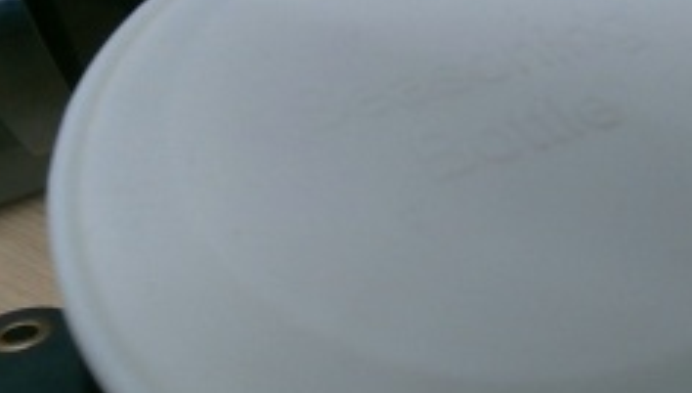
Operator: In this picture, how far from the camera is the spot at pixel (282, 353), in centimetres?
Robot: Around 6.3 centimetres.
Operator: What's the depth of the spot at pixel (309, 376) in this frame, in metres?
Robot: Around 0.062 metres.
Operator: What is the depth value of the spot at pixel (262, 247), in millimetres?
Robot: Around 70 millimetres.
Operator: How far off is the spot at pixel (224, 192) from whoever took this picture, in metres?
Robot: Around 0.074 metres.
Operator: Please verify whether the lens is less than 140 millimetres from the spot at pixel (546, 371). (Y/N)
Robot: Y.
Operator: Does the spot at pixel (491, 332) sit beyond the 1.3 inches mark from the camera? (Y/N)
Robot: Y.
